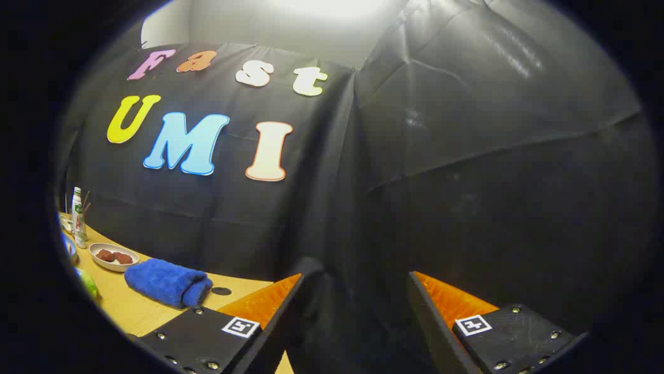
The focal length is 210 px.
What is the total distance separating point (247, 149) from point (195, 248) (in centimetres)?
50.7

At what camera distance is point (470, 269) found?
0.256 m

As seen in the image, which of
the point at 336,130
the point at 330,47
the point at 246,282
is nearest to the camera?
the point at 246,282

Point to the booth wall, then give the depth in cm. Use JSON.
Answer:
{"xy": [483, 180], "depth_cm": 26.7}

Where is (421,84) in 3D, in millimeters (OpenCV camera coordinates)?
(230, -324, 455)

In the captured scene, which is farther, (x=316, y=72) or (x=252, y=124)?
(x=316, y=72)

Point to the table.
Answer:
[130,312]

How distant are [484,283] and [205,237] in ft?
2.760

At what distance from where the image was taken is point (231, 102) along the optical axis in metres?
0.831

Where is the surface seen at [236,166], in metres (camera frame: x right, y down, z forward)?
(-0.394, -0.096, 0.781)

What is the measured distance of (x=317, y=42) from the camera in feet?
3.995

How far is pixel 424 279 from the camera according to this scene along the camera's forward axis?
120 millimetres

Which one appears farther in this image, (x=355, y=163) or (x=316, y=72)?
(x=316, y=72)

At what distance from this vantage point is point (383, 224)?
0.545 meters

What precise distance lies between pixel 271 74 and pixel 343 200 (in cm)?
89.9

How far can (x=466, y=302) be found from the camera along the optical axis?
0.077 m

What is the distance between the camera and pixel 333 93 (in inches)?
42.81

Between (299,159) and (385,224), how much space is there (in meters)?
0.529

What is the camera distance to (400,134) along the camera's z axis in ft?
1.749
